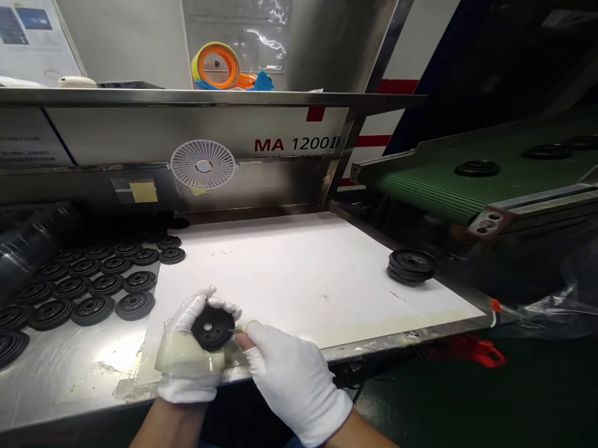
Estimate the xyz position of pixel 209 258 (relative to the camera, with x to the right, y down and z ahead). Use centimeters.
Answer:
(-21.4, 11.1, 43.9)

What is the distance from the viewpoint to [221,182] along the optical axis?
46.4 centimetres

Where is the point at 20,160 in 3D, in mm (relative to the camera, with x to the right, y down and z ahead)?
(-742, -233, 326)

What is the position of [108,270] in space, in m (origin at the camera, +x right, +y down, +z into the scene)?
(-0.407, 0.138, 0.327)

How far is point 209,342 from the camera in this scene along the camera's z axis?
232mm

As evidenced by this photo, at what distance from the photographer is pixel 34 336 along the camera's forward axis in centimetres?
19.9

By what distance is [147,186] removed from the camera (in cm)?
48.7

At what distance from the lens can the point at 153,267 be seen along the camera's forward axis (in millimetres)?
373

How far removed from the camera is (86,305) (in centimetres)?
24.6

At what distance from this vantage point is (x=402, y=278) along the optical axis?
479mm

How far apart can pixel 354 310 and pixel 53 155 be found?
2.855 feet

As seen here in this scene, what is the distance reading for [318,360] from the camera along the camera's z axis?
9.87 inches

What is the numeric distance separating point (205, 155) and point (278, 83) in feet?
1.157

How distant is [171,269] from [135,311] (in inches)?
5.10

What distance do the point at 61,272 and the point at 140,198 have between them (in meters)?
0.328

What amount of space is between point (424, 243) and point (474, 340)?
68.4 cm

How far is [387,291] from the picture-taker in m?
0.456
